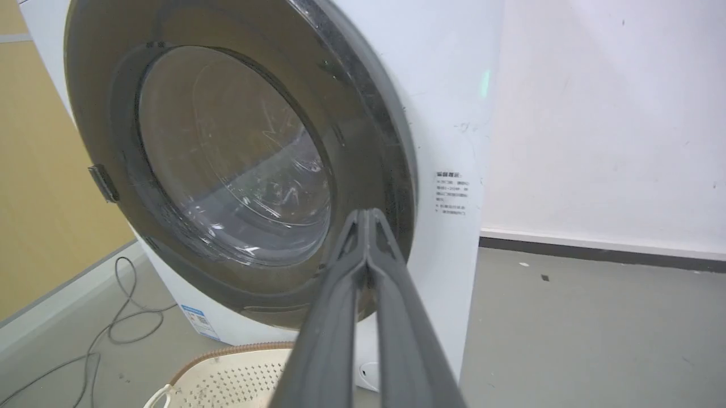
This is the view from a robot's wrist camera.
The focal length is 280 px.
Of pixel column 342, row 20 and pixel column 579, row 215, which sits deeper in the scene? pixel column 579, row 215
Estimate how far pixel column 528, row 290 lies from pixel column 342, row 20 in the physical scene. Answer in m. 0.776
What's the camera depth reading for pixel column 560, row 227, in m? 0.766
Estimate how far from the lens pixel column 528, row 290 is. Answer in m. 0.719
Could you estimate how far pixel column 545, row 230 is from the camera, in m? 0.784
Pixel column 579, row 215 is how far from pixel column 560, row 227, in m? 0.058
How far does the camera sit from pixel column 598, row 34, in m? 0.540
